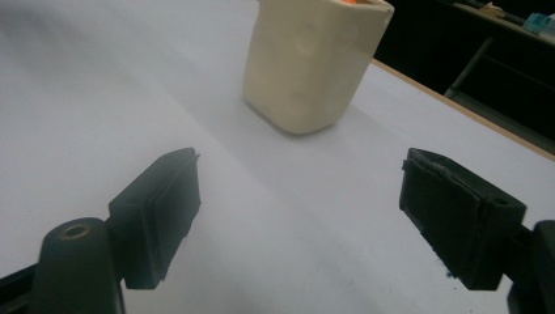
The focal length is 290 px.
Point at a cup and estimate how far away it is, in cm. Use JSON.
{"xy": [313, 58], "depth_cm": 19.2}
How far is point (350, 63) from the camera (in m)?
0.21
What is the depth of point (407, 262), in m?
0.18
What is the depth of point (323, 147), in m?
0.24
